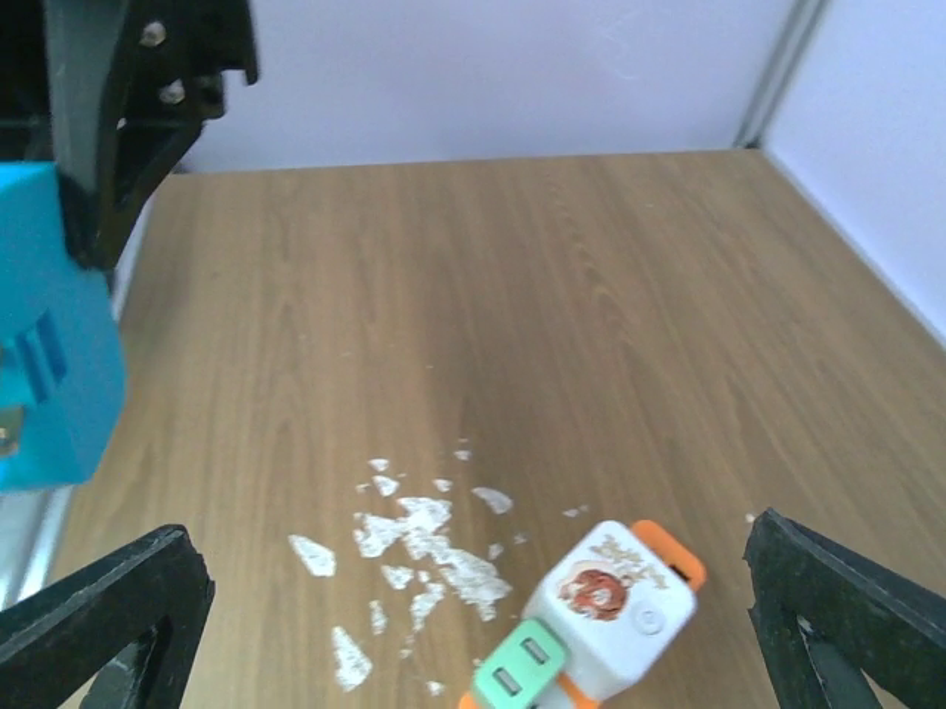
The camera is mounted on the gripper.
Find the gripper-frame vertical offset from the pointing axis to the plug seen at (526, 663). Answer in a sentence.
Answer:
It's 16 cm down.
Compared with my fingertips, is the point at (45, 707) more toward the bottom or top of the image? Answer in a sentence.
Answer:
The point at (45, 707) is nearer the bottom of the image than the fingertips.
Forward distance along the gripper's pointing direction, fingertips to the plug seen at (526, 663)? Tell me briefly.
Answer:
10 cm in the pointing direction.
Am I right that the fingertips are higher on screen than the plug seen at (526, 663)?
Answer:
Yes.
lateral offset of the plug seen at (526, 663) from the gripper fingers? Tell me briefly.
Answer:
Close to 2 cm right.
